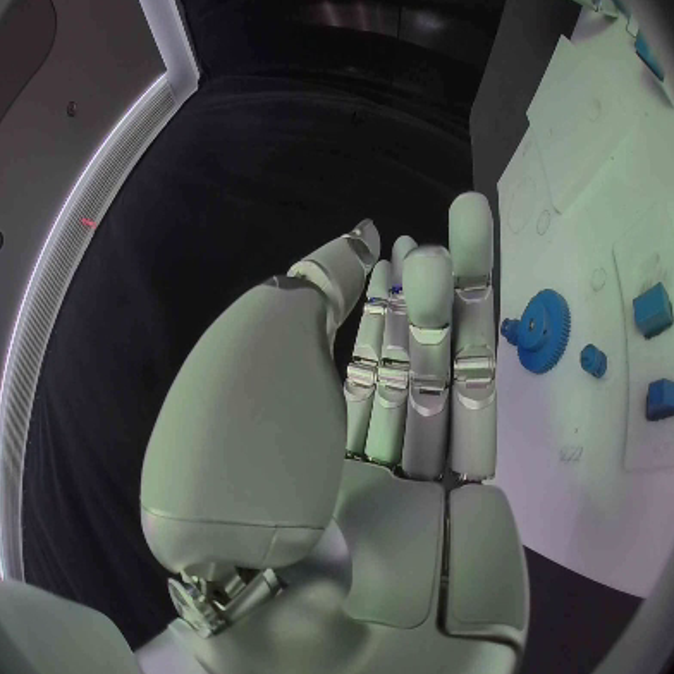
<question>depth from camera for the spot at pixel [121, 267]
No need to be exact. Tell me briefly.</question>
<answer>751 mm.</answer>
<question>Check whether the distance from the camera to the spot at pixel [195, 186] exceeds 400 mm.</question>
<answer>Yep</answer>
<question>For this image, determine the depth of the spot at pixel [212, 310]. No need to be exact. Tell me briefly.</question>
<answer>683 mm from the camera.</answer>
<question>What is the distance between the camera and the spot at pixel [109, 355]? No need to be exact. Answer in a sentence.</question>
<answer>That's 653 mm.</answer>
<question>In the actual world, the spot at pixel [404, 210] is how far from the spot at pixel [212, 310]? No need to be exact. Tell me briefly.</question>
<answer>Somewhere around 705 mm.</answer>
